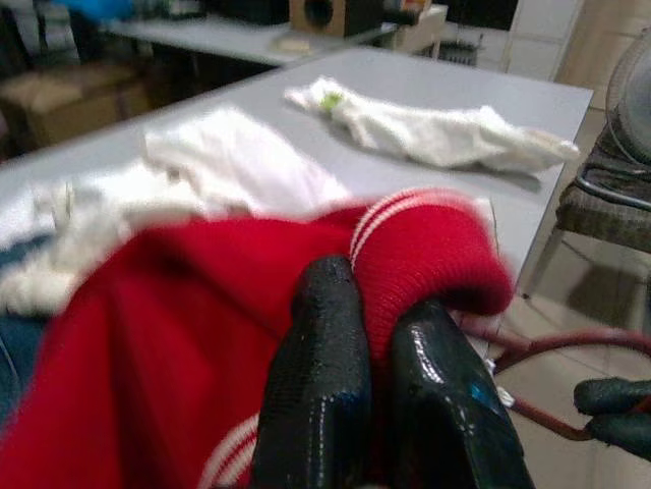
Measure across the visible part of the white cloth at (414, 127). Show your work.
Real size ≈ 47.7 cm
Opposite edges: (304, 108), (577, 157)
Apparent size = √((577 - 304)² + (157 - 108)²) = 277 px
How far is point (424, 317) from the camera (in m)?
0.066
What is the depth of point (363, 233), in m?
0.087
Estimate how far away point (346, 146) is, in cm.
69.3
